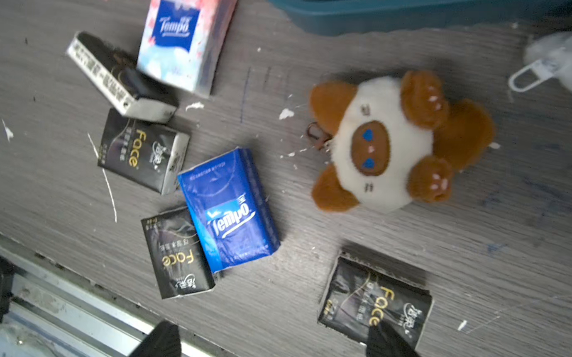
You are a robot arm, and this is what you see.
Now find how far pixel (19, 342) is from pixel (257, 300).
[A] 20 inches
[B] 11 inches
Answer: B
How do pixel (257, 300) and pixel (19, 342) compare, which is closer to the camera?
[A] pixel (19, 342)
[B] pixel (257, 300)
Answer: B
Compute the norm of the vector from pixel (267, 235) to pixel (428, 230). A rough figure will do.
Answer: 4 inches
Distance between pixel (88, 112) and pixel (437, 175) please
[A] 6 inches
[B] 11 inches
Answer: B
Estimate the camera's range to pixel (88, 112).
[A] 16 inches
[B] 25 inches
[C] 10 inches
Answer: C
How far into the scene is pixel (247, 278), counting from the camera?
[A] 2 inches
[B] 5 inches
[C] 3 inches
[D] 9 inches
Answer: D
